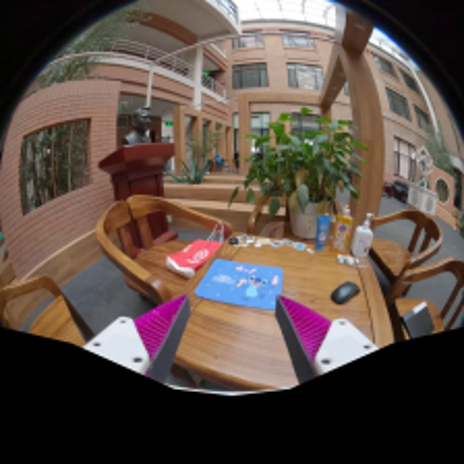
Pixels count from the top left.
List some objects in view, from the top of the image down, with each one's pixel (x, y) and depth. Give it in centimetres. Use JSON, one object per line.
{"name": "dark bust sculpture", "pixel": [141, 114], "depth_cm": 127.3}
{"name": "red wooden podium", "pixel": [133, 168], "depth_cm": 136.1}
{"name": "blue tube", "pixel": [324, 222], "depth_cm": 70.0}
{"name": "orange bottle", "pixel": [342, 228], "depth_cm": 65.8}
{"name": "white pump bottle", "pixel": [363, 237], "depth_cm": 62.8}
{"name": "red bag", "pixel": [195, 255], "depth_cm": 96.7}
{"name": "wooden chair", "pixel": [146, 272], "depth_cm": 61.0}
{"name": "blue mouse pad", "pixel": [257, 286], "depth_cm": 55.0}
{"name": "black computer mouse", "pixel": [346, 291], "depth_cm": 45.2}

